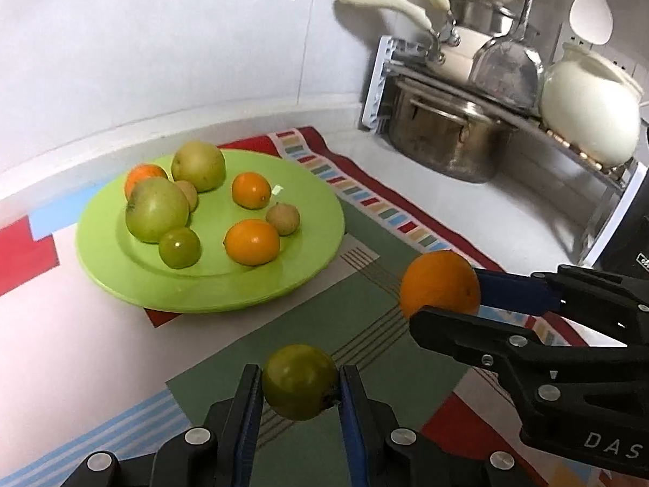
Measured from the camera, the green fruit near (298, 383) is 11 centimeters away.
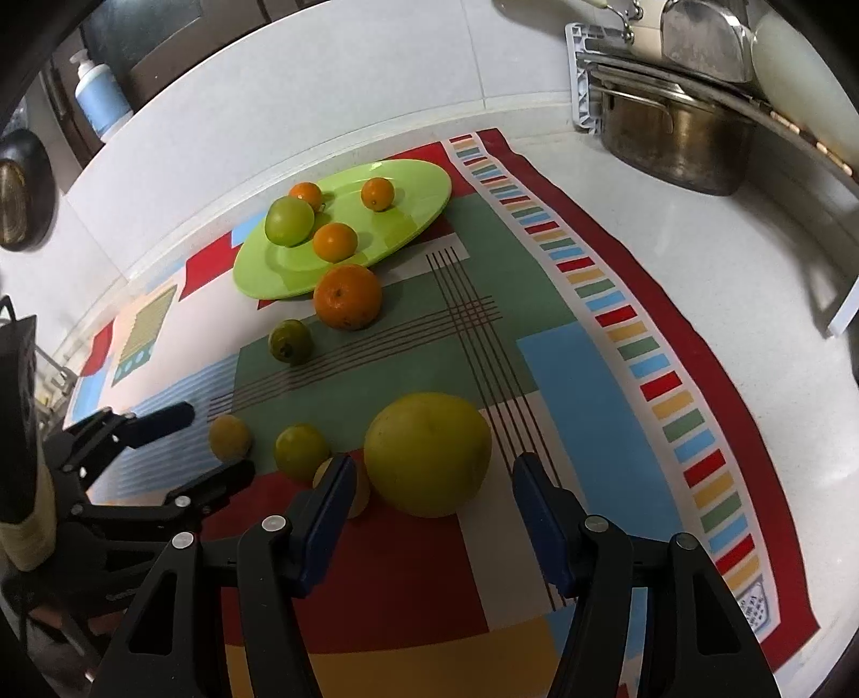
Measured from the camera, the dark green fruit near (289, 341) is 19 centimeters away.
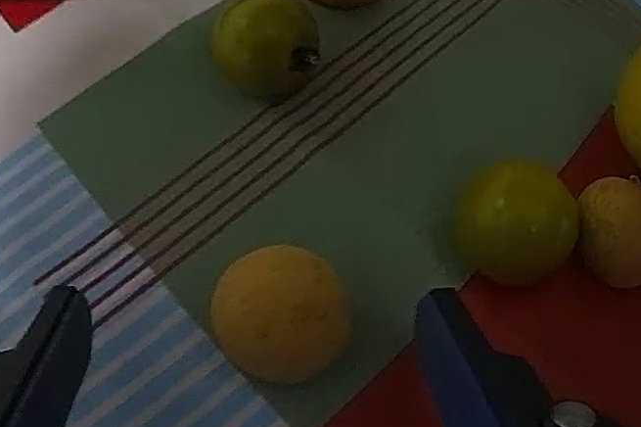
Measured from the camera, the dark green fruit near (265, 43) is 15 centimeters away.
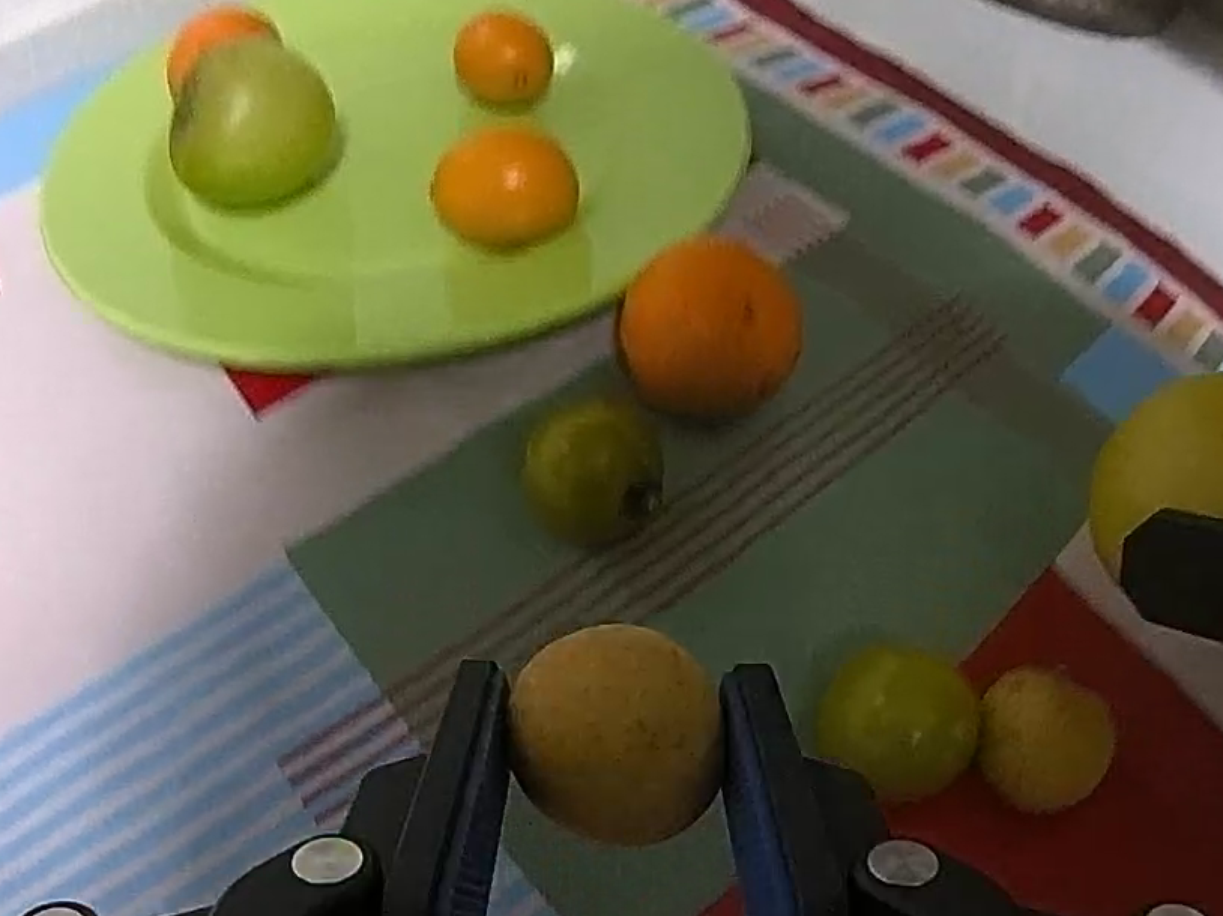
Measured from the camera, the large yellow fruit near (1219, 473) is 13 centimeters away.
